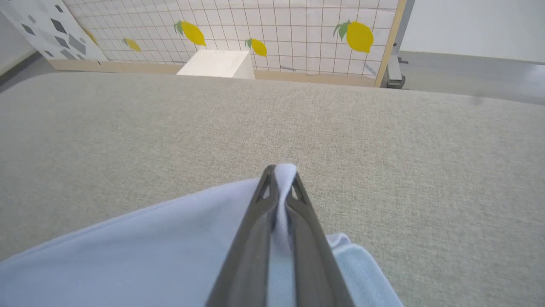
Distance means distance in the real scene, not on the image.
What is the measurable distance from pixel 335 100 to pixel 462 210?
0.15 m

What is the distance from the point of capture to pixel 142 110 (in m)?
0.26

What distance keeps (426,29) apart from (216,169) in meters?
0.90

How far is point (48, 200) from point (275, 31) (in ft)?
2.34

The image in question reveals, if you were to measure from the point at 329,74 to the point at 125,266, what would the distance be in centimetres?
78.2

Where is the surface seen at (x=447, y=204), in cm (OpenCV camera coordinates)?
(12.9, 3.8, 15.2)

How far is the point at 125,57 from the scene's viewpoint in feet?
3.27

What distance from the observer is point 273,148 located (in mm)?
202

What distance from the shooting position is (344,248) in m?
0.14

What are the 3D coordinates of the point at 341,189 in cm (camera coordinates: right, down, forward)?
(5.4, 2.9, 16.7)

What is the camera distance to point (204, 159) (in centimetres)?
20.1

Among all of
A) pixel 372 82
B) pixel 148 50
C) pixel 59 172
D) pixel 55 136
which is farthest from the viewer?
pixel 148 50

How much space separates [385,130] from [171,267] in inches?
8.49

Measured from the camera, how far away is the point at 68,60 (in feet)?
3.74

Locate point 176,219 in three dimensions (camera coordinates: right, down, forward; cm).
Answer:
(-7.2, 5.0, 15.5)

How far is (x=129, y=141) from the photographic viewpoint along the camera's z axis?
22.7 centimetres

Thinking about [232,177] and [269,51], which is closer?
[232,177]

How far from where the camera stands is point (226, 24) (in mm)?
723

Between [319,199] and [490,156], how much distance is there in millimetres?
158

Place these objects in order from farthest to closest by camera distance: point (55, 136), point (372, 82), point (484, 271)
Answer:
point (372, 82), point (55, 136), point (484, 271)

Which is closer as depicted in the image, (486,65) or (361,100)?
(361,100)

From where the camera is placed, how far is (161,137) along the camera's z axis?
0.23 m

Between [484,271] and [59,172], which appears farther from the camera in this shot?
[59,172]
